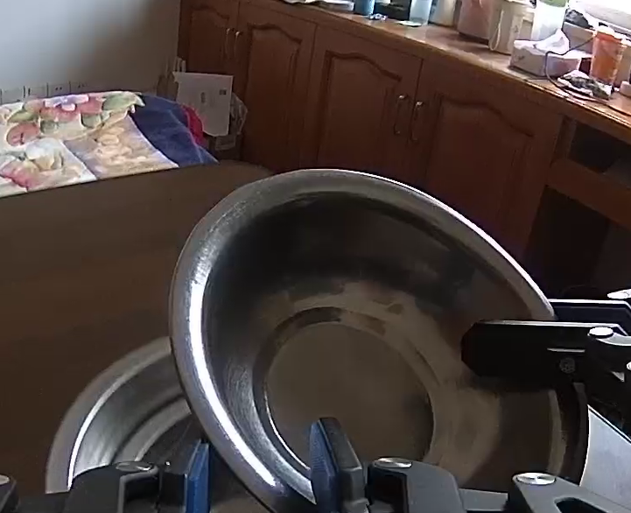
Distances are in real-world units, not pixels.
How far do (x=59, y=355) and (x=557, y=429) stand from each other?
246mm

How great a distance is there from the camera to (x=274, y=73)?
6.230 ft

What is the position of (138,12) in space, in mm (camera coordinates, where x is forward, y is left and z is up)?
(2142, 613, 870)

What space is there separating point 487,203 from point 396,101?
0.347m

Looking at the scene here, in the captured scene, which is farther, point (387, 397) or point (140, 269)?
point (140, 269)

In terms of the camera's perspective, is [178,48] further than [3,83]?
Yes

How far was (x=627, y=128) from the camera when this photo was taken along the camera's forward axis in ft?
3.655

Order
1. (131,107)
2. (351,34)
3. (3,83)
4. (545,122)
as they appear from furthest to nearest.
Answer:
(3,83), (351,34), (131,107), (545,122)

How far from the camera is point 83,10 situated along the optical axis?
2.011m

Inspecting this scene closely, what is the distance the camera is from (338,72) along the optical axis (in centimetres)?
168.8

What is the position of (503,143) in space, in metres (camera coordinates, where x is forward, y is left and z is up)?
(1.338, -0.401, 0.242)

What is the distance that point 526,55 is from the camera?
1331 mm

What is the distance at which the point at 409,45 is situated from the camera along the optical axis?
148.3cm

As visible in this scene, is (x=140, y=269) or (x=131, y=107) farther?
(x=131, y=107)

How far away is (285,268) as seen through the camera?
0.202m

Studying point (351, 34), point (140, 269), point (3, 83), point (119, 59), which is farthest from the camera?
point (119, 59)

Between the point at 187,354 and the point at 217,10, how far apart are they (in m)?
2.108

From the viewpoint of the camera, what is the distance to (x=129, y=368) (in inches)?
9.33

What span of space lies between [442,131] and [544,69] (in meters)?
0.281

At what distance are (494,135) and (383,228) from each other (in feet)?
4.013

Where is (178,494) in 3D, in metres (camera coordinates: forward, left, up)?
(0.100, 0.022, -0.039)

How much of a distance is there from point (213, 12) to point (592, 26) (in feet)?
3.996

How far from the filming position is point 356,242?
21.2cm
